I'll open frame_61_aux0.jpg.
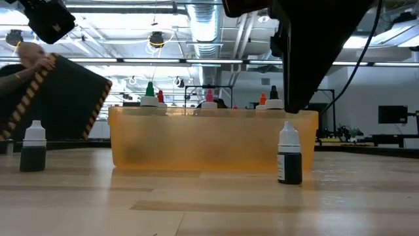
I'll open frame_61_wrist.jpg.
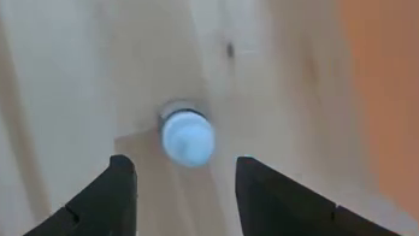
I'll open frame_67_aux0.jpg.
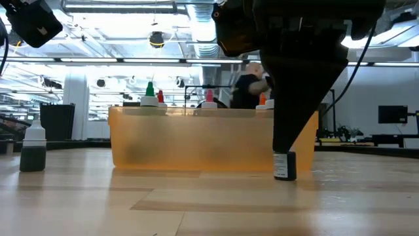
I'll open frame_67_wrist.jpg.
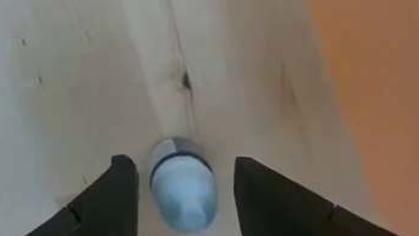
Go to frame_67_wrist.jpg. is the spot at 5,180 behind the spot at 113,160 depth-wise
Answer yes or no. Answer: yes
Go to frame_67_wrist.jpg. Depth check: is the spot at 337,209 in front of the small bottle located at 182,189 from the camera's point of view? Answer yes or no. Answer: yes
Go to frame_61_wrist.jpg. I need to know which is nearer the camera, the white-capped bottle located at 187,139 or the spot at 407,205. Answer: the white-capped bottle located at 187,139
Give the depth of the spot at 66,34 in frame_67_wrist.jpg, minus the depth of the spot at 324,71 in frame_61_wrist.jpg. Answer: -1.9 in
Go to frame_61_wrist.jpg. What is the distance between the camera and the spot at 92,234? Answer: 2.5 in
